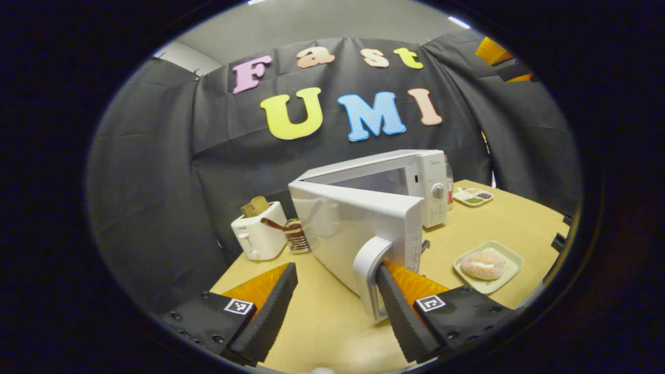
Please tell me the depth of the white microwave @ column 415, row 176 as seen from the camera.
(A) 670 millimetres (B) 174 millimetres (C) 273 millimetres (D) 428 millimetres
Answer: D
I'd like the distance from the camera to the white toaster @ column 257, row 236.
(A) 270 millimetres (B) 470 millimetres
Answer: B
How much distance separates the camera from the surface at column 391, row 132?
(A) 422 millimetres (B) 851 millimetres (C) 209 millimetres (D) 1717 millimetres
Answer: B
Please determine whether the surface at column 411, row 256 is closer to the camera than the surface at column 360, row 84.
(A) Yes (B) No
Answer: A
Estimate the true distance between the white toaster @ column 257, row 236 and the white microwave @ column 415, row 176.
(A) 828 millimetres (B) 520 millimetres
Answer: B
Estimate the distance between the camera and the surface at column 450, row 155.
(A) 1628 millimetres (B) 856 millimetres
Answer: B
